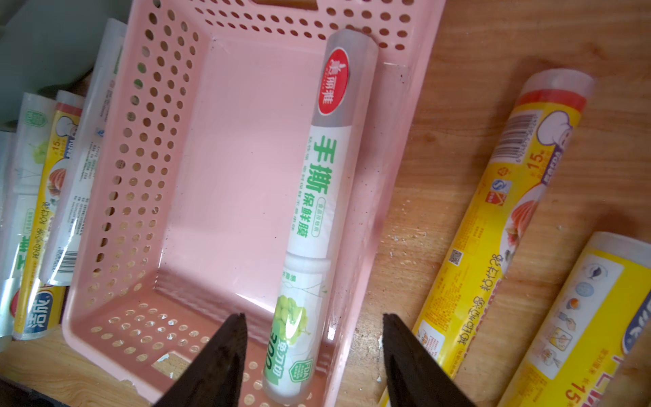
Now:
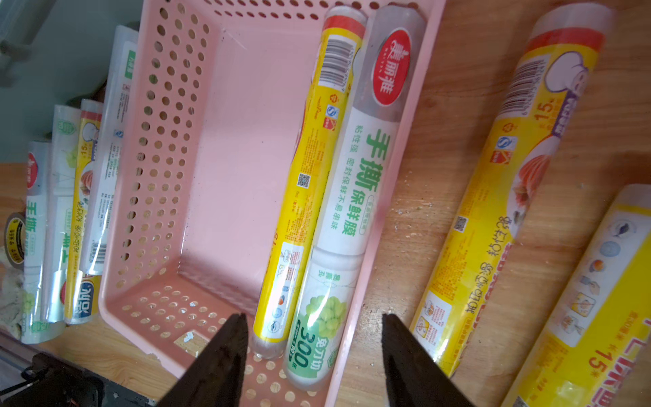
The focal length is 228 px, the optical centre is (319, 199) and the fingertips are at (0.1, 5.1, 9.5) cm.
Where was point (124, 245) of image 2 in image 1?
[97, 257]
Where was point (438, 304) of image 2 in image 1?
[432, 334]
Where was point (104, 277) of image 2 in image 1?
[73, 293]
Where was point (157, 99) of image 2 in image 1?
[144, 103]
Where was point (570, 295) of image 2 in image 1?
[549, 328]
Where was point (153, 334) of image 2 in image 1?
[127, 357]
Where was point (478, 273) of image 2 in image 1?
[471, 306]
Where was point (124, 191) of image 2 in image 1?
[100, 196]
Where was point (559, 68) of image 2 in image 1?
[549, 124]
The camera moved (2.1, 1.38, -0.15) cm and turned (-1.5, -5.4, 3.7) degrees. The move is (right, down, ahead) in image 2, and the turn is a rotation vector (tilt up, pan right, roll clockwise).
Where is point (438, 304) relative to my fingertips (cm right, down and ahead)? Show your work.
In image 1: (432, 334)
Lens distortion: small
Corrected for the turn = (432, 334) rotated by (1.5, 5.4, -3.7) degrees = (467, 325)
Disparity in x = 467 − 438 = 29 px
Pixels from centre = 467 − 319 = 148 px
Depth = (focal length × move right − pixels from centre × move ahead) ÷ disparity = (228 × 2.1 − 148 × (-0.15)) ÷ 29 = (478.8 − (-22.2)) ÷ 29 = 501 ÷ 29 = 17.3 cm
Right of the camera ≈ 9.1 cm
Down from the camera ≈ 7.4 cm
From the fingertips = (right, down, depth) − fingertips = (9.1, 7.4, 17.3) − (0.1, 5.1, 9.5) = (9.0, 2.3, 7.8) cm
Is that point where the fingertips would close? no
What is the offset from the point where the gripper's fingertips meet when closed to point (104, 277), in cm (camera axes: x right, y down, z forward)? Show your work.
In image 1: (73, 293)
Lens distortion: small
Corrected for the turn = (73, 293) rotated by (1.5, 5.4, -3.7) degrees = (123, 292)
Disparity in x = 123 − 104 = 19 px
Pixels from centre = 123 − 319 = -196 px
Depth = (focal length × move right − pixels from centre × move ahead) ÷ disparity = (228 × 2.1 − (-196) × (-0.15)) ÷ 19 = (478.8 − 29.4) ÷ 19 = 449.4 ÷ 19 = 23.7 cm
Right of the camera ≈ -22.3 cm
Down from the camera ≈ 7.6 cm
From the fingertips = (right, down, depth) − fingertips = (-22.3, 7.6, 23.7) − (0.1, 5.1, 9.5) = (-22.4, 2.5, 14.2) cm
Is that point where the fingertips would close? no
